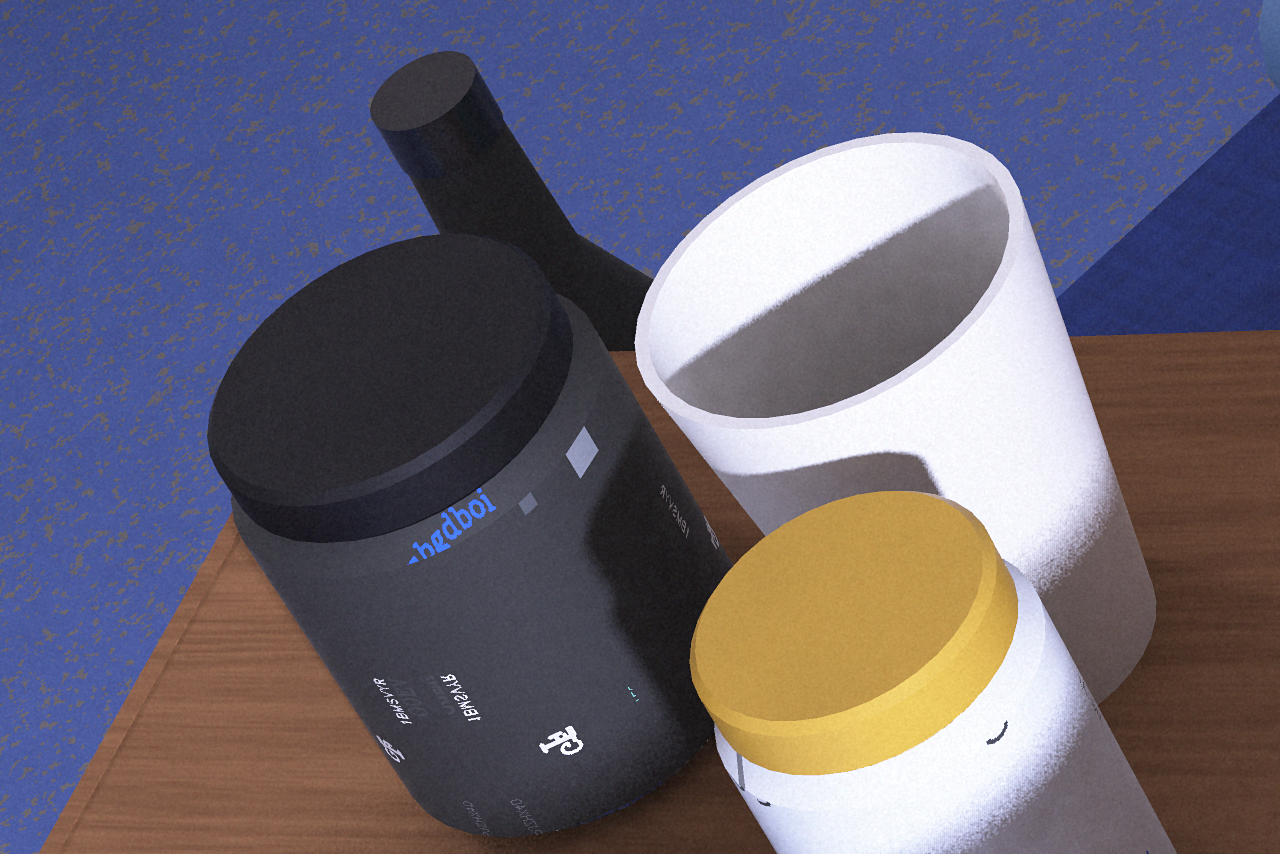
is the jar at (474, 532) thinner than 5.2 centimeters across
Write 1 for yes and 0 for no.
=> 0
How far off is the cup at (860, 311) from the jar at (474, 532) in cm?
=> approx. 9.6 centimeters
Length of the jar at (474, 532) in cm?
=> approx. 13.0 centimeters
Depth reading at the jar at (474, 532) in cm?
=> approx. 111.1 centimeters
